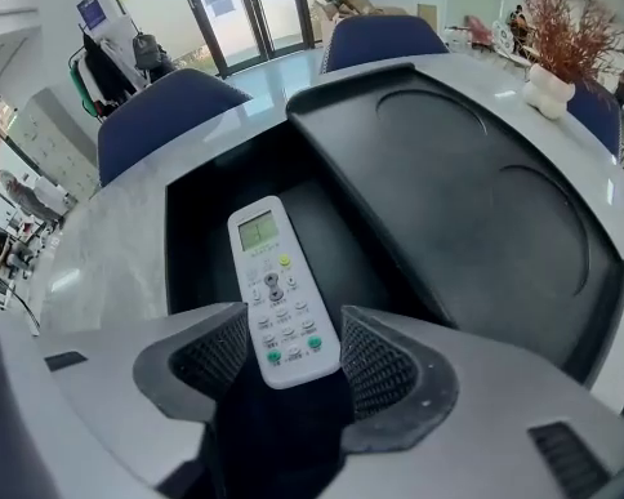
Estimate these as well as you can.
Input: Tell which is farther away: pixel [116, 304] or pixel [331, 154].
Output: pixel [116, 304]
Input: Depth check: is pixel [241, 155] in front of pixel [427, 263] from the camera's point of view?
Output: No
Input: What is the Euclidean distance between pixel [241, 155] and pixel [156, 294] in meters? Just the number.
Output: 0.154
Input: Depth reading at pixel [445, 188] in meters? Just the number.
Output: 0.091
